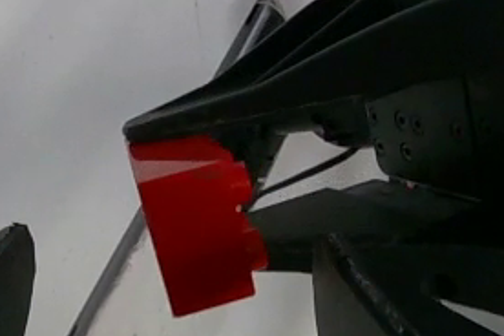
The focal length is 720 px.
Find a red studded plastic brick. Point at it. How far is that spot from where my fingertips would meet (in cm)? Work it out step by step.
Where the fingertips would meet: pixel (169, 243), depth ≈ 14.9 cm
Red studded plastic brick: pixel (194, 189), depth ≈ 15.4 cm
Forward = object depth - fingertip depth = 15.4 - 14.9 = 0.5 cm
Right of the fingertips ≈ 0.5 cm
Down from the fingertips ≈ -1.1 cm
Distance = √(forward² + right² + down²) = √(0.5² + 0.5² + (-1.1)²) = 1.3 cm
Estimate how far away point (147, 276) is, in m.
0.51
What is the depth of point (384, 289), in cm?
10.8
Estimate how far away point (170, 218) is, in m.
0.15
